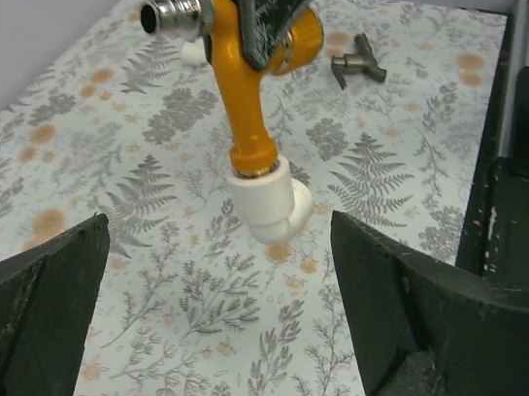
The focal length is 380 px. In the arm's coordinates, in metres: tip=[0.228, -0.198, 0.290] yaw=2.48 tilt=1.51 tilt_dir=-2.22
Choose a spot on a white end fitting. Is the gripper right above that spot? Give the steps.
White end fitting: pixel (273, 203)
Where the gripper would land: (268, 363)
Error right in the picture ≈ 0.021 m
Error up in the picture ≈ 0.042 m
Picture right, in the arm's axes = (cos(yaw), sin(yaw)) = (cos(2.48), sin(2.48)) = (-0.789, 0.614)
Picture up, in the arm's axes = (-sin(yaw), cos(yaw)) = (-0.614, -0.789)
Move = error right × picture right + error up × picture up = 0.021 × (-0.789, 0.614) + 0.042 × (-0.614, -0.789) = (-0.042, -0.020) m
New position = tip + move = (0.228, -0.198) + (-0.042, -0.020) = (0.186, -0.218) m
Distance to move = √((-0.042)² + (-0.020)²) = 0.047 m
Lined up (within 0.02 m)? 0.047 ≥ 0.02, so no
